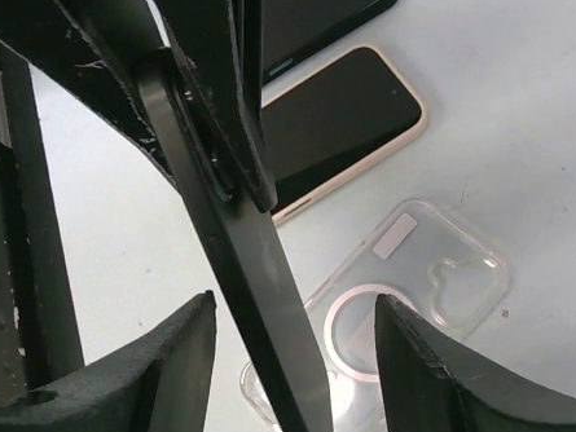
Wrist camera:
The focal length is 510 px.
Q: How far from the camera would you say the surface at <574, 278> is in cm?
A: 26.1
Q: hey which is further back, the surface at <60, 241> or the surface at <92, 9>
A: surface at <60, 241>
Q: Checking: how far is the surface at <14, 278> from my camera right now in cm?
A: 35.4
